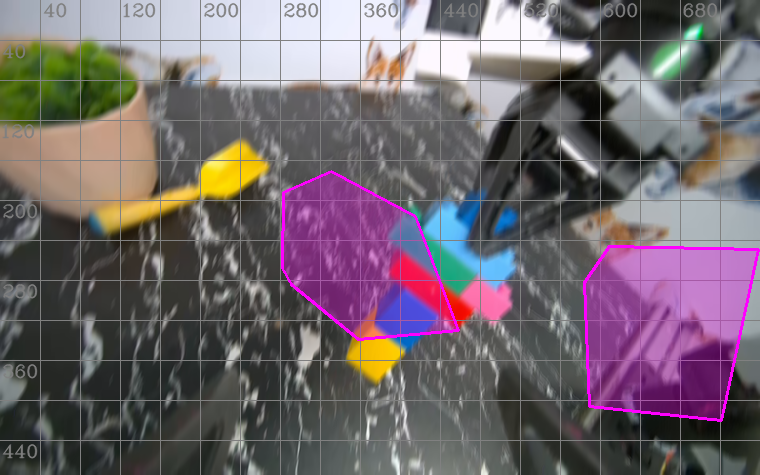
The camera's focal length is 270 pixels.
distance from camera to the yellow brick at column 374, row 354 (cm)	21.6
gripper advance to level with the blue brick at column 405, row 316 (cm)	8.8
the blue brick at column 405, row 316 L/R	right
